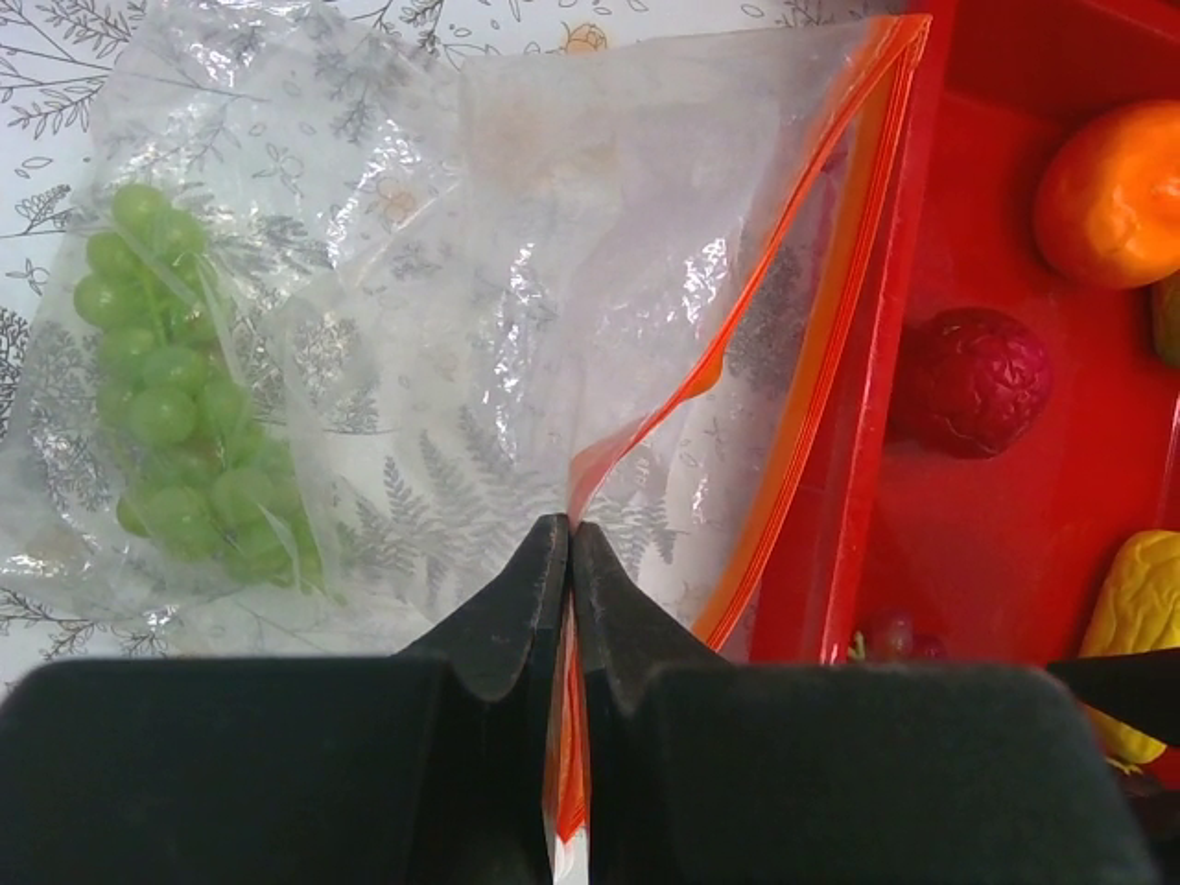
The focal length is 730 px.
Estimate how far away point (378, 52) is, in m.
0.282
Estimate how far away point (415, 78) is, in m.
0.286
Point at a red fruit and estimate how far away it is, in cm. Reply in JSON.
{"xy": [972, 382], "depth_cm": 29.8}
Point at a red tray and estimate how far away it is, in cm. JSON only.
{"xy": [992, 548], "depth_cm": 38.2}
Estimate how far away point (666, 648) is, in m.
0.081
